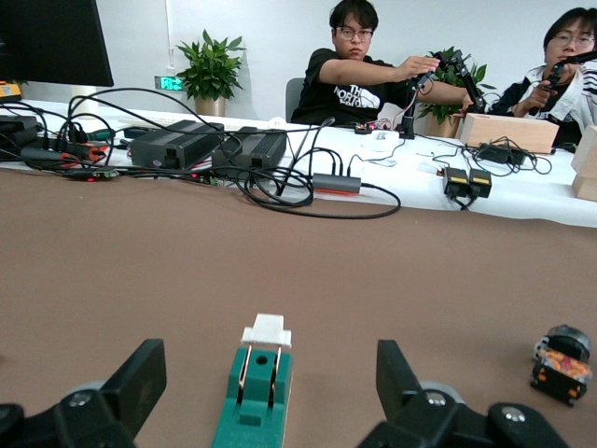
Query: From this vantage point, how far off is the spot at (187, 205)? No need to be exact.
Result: Maybe 60cm.
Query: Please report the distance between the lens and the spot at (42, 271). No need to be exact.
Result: The camera is 42cm from the spot at (42, 271).
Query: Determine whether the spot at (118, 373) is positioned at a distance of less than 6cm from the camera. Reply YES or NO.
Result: NO
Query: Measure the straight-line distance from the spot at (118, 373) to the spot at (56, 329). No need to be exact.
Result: I'd say 28cm.
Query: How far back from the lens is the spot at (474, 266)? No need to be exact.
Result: It's about 49cm away.
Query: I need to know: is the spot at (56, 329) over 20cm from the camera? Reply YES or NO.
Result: YES
